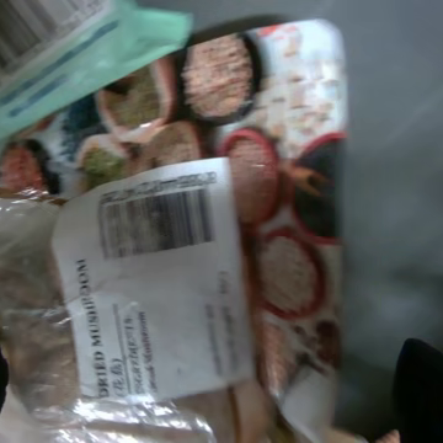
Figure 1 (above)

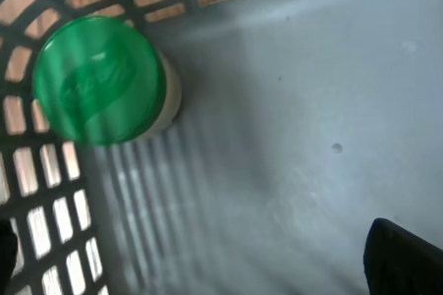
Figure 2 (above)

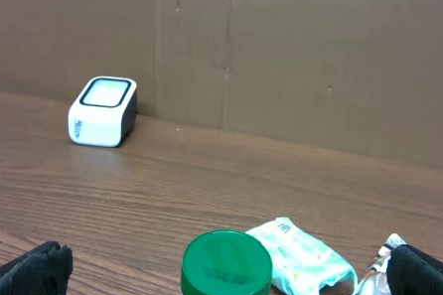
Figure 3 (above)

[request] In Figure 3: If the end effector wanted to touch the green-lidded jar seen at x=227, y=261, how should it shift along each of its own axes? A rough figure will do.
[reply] left by 1 centimetre, down by 10 centimetres, forward by 10 centimetres
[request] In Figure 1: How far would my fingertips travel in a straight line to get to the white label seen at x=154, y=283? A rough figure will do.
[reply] 2 centimetres
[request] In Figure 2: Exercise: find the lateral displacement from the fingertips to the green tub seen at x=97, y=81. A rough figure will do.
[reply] left by 4 centimetres
